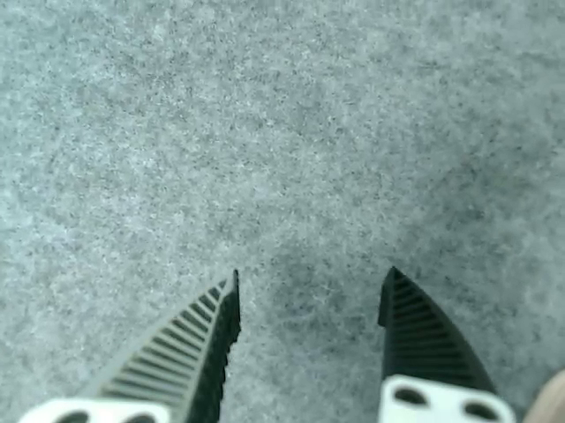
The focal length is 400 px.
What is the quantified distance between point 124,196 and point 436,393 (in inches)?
4.05

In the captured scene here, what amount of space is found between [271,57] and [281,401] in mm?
109

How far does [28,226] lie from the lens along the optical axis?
0.427ft

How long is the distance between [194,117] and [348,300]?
3.00 inches

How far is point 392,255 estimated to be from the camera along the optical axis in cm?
12.7

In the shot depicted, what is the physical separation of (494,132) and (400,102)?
31mm

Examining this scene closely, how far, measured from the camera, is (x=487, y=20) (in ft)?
0.421

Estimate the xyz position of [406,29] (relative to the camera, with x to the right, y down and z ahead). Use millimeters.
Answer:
(42, -57, 129)

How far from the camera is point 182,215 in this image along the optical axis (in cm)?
12.9

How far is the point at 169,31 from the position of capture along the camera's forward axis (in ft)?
0.429

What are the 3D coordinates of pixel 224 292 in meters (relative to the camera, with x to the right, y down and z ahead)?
(-0.013, 0.023, 0.108)

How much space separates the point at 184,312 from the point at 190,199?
0.135 ft

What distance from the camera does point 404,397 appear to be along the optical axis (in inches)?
2.90

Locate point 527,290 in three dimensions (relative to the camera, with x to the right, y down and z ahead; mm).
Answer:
(79, 26, 126)

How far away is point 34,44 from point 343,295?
13.0 cm

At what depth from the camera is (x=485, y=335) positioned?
126mm

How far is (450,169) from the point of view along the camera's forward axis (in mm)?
127

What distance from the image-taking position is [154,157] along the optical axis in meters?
0.130
